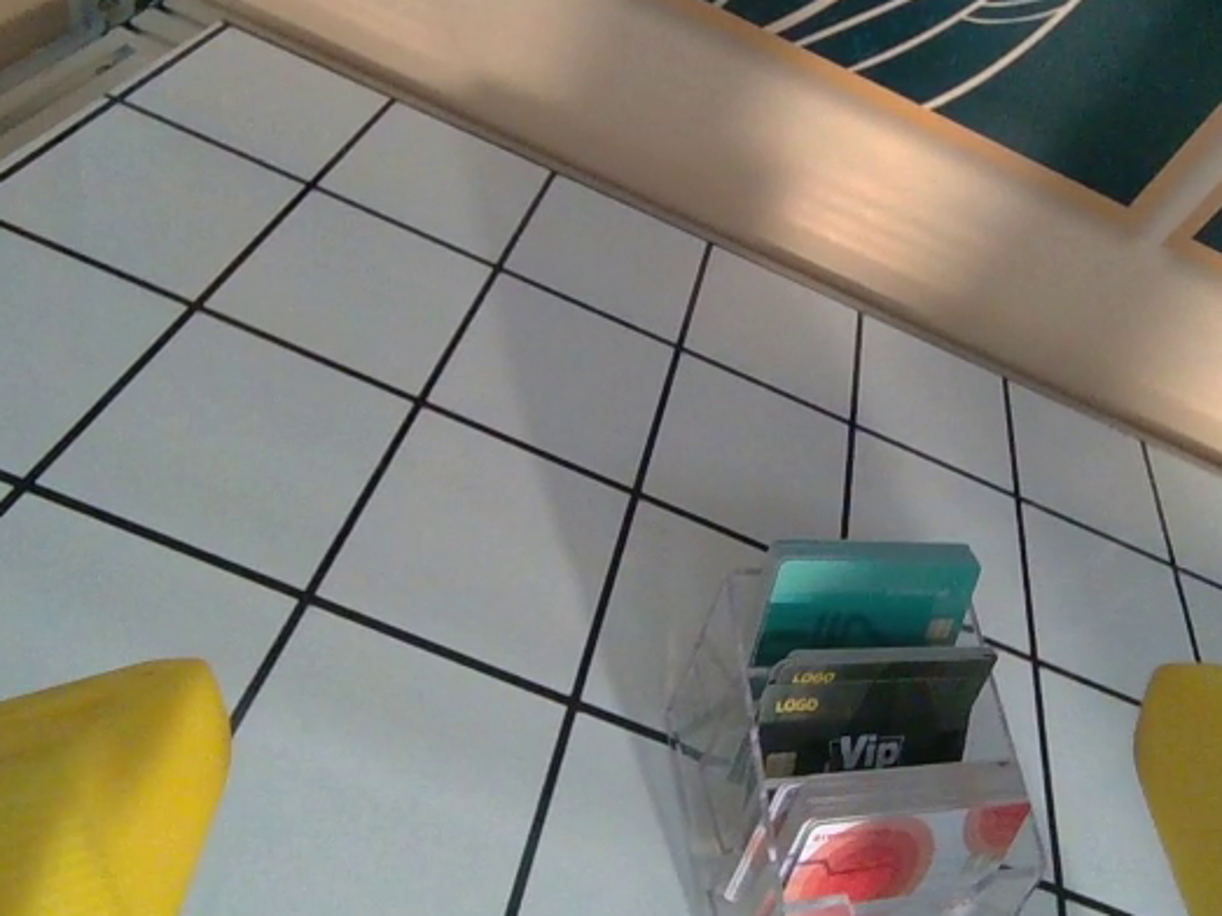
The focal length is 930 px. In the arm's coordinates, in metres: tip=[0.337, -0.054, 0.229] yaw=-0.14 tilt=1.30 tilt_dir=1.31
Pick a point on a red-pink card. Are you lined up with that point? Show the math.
Red-pink card: at (882, 863)
Spot straight below the gripper: below the picture
Error right in the picture: about 0.142 m
Error up in the picture: about 0.055 m
Picture right, in the arm's axes = (cos(yaw), sin(yaw)) = (cos(-0.14), sin(-0.14)) = (0.990, -0.140)
Picture up, in the arm's axes = (-sin(yaw), cos(yaw)) = (0.140, 0.990)
Move = error right * picture right + error up * picture up = 0.142 * (0.990, -0.140) + 0.055 * (0.140, 0.990) = (0.148, 0.035) m
Goal = tip + move = (0.337, -0.054) + (0.148, 0.035) = (0.485, -0.019) m
Distance to move = sqrt(0.148^2 + 0.035^2) = 0.152 m
Lined up (within 0.02 m)? 0.152 >= 0.02, so no
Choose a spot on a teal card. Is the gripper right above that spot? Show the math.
Teal card: at (870, 601)
Spot straight below the gripper: below the picture
Error right in the picture: about 0.137 m
Error up in the picture: about 0.133 m
Picture right, in the arm's axes = (cos(yaw), sin(yaw)) = (cos(-0.14), sin(-0.14)) = (0.990, -0.140)
Picture up, in the arm's axes = (-sin(yaw), cos(yaw)) = (0.140, 0.990)
Move = error right * picture right + error up * picture up = 0.137 * (0.990, -0.140) + 0.133 * (0.140, 0.990) = (0.154, 0.112) m
Goal = tip + move = (0.337, -0.054) + (0.154, 0.112) = (0.491, 0.058) m
Distance to move = sqrt(0.154^2 + 0.112^2) = 0.190 m
Lined up (within 0.02 m)? 0.190 >= 0.02, so no
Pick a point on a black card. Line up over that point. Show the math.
Black card: at (882, 723)
Spot straight below the gripper: below the picture
Error right in the picture: about 0.144 m
Error up in the picture: about 0.097 m
Picture right, in the arm's axes = (cos(yaw), sin(yaw)) = (cos(-0.14), sin(-0.14)) = (0.990, -0.140)
Picture up, in the arm's axes = (-sin(yaw), cos(yaw)) = (0.140, 0.990)
Move = error right * picture right + error up * picture up = 0.144 * (0.990, -0.140) + 0.097 * (0.140, 0.990) = (0.156, 0.076) m
Goal = tip + move = (0.337, -0.054) + (0.156, 0.076) = (0.493, 0.022) m
Distance to move = sqrt(0.156^2 + 0.076^2) = 0.174 m
Lined up already (within 0.02 m)? 0.174 >= 0.02, so no
